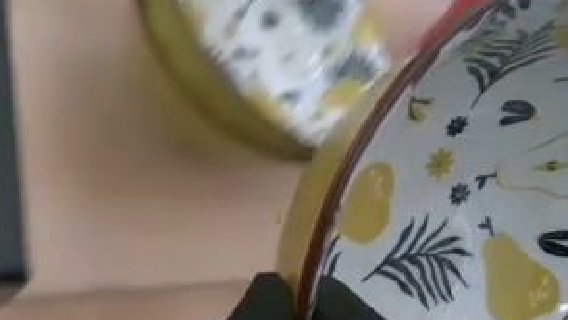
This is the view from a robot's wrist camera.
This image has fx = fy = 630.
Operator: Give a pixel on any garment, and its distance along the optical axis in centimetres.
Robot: Not in the image
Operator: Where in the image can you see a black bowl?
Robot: Not in the image
